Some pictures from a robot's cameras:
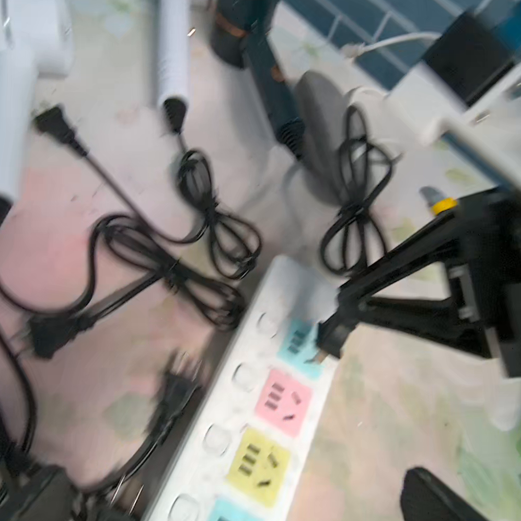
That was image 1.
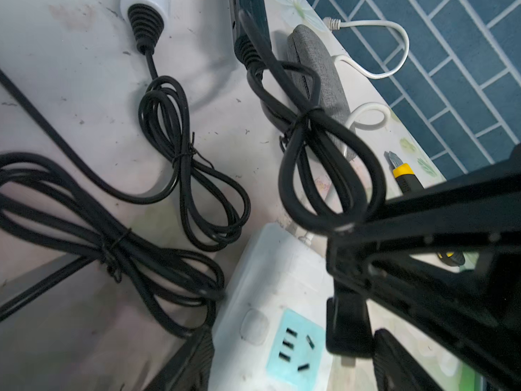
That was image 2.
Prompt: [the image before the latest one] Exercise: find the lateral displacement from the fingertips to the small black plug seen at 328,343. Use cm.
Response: Right 5.9 cm.

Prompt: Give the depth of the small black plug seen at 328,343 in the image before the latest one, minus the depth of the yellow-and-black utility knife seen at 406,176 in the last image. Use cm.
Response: -8.9 cm.

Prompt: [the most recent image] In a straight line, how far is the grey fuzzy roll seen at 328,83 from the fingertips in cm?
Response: ~20.9 cm.

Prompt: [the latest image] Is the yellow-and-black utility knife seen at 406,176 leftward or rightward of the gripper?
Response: Right.

